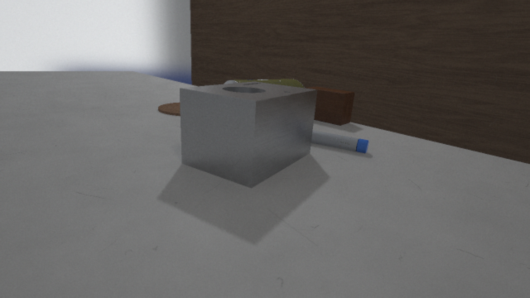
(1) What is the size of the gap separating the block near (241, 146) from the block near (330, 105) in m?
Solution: 0.156
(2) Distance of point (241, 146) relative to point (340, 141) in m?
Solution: 0.153
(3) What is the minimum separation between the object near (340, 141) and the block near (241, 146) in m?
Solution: 0.029
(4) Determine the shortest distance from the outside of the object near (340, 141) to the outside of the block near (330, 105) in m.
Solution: 0.108
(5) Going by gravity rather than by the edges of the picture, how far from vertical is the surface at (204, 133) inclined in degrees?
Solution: 0
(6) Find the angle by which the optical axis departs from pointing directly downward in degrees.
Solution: 71
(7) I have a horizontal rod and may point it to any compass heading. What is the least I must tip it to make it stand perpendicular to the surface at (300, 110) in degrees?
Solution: 0
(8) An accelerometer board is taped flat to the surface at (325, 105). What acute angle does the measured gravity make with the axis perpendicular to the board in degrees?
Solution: 90
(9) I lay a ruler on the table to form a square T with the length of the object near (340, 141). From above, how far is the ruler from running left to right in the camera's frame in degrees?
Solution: 64
